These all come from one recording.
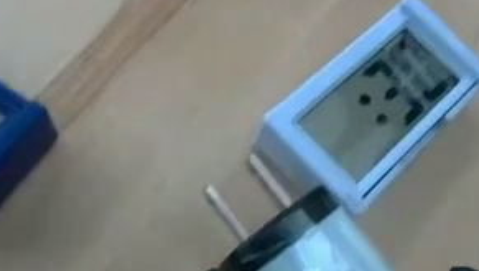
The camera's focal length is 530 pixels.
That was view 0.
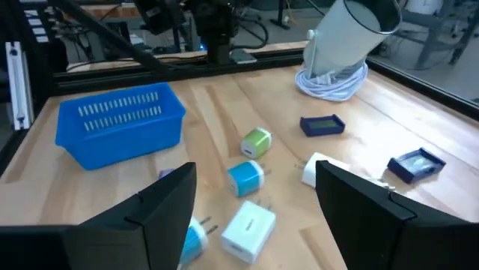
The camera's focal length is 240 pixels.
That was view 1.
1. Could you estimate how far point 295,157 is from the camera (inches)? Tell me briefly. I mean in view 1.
The camera sees point 295,157 at a depth of 13.4 inches.
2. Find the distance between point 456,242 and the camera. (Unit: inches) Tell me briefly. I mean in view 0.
The photo places point 456,242 at a depth of 5.7 inches.
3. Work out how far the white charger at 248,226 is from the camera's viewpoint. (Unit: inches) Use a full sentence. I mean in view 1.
The camera sees the white charger at 248,226 at a depth of 9.0 inches.
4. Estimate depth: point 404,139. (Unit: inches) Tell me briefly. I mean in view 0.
The camera sees point 404,139 at a depth of 5.5 inches.
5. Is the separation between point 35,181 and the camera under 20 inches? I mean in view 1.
yes
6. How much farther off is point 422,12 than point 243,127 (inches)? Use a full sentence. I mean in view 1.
Seen from the camera, point 422,12 lies further off than point 243,127 by about 95.4 inches.
